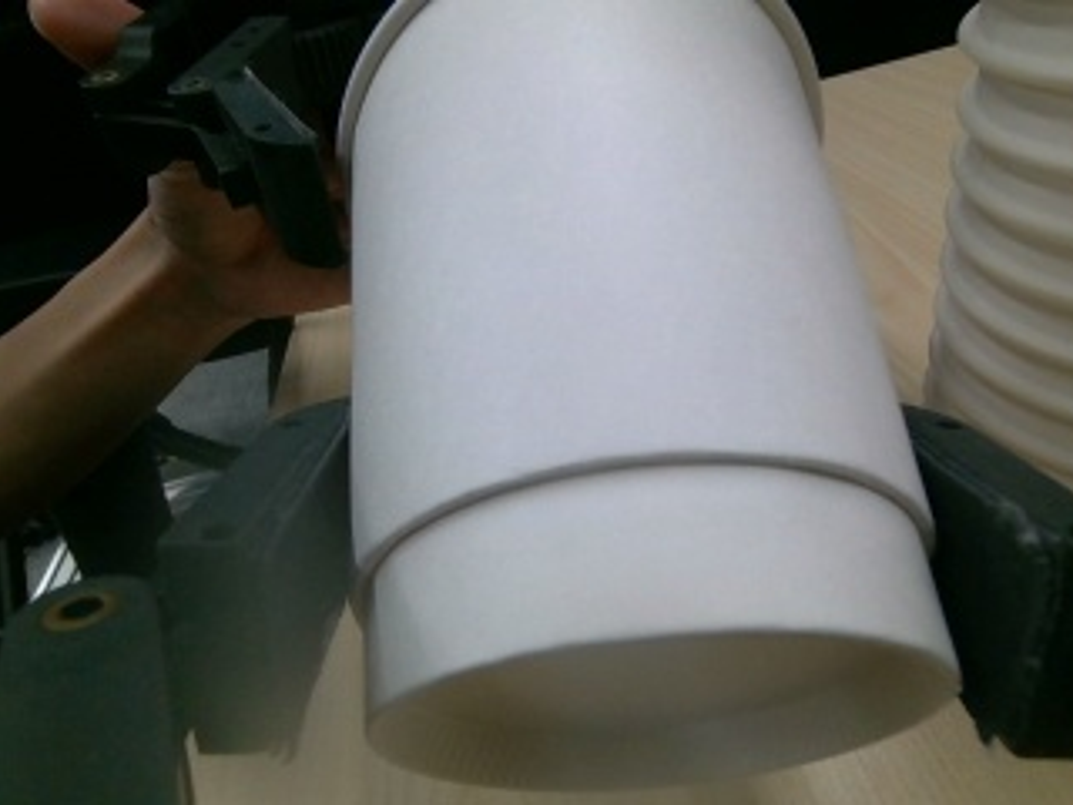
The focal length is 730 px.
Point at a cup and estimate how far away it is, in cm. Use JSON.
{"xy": [625, 337], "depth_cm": 6.3}
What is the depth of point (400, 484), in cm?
6.6
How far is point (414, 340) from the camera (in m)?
0.071
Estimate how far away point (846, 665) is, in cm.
6.8
